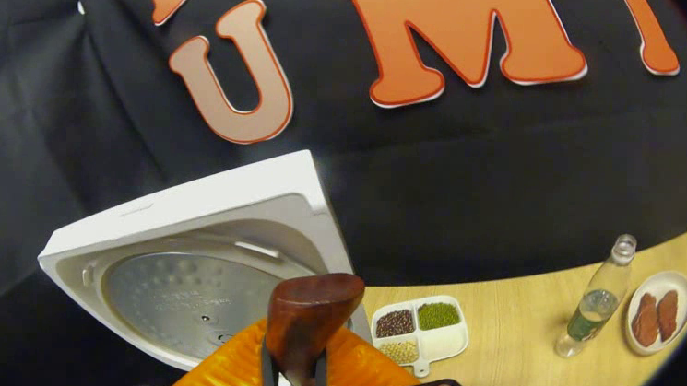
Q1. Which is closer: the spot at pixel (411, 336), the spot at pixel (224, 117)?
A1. the spot at pixel (411, 336)

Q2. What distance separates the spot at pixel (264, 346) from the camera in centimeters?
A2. about 10.1 cm

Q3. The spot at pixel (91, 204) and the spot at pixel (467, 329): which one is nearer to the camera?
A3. the spot at pixel (467, 329)

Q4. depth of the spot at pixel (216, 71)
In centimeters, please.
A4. about 54.8 cm

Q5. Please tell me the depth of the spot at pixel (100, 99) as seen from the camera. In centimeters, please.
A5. about 59.1 cm

